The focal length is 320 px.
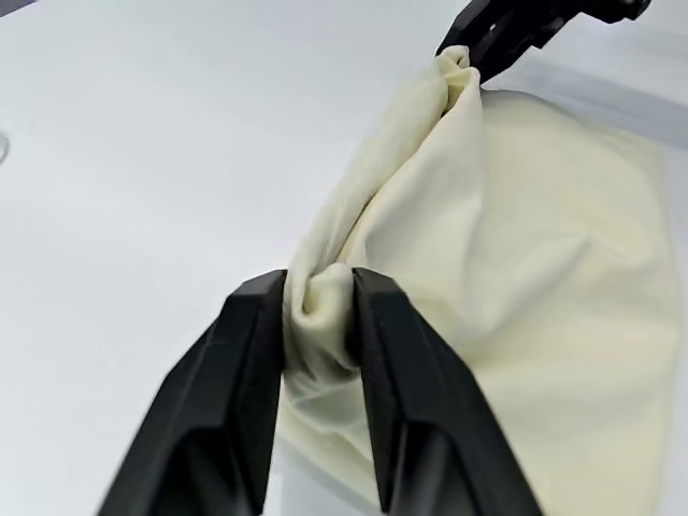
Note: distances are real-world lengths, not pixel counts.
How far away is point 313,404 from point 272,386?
0.025m

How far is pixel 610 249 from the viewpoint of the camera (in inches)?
6.45

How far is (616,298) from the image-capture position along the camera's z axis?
0.502 ft

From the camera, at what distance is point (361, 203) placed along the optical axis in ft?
0.390

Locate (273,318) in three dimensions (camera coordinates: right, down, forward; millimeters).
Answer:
(-16, 10, 74)

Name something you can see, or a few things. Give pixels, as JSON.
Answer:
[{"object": "cloth", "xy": [517, 269]}]

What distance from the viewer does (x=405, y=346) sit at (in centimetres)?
6.3

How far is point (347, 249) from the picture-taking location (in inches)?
4.24

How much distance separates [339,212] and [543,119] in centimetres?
19.0

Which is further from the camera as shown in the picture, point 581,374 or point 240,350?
point 581,374

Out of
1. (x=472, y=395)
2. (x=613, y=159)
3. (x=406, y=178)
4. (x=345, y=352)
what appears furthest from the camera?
(x=613, y=159)

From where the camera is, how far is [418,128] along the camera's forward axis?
5.86 inches

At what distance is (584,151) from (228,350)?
0.241 metres

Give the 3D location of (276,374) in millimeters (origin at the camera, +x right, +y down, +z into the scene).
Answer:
(-16, 23, 75)

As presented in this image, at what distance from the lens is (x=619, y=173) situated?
0.197m

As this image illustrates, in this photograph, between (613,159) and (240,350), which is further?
(613,159)

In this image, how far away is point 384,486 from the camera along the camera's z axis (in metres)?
0.064
